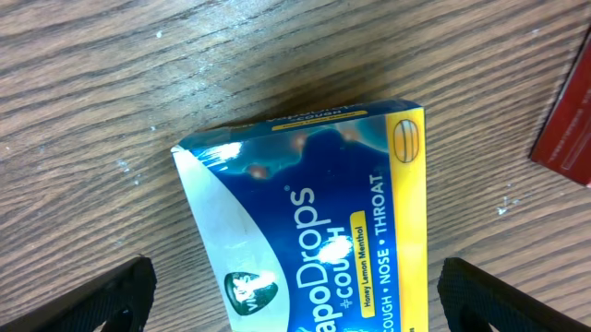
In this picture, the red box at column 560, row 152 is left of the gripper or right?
right
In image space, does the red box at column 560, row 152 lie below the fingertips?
no
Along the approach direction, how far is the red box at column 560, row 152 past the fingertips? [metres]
0.038 metres
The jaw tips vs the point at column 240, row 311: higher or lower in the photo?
higher
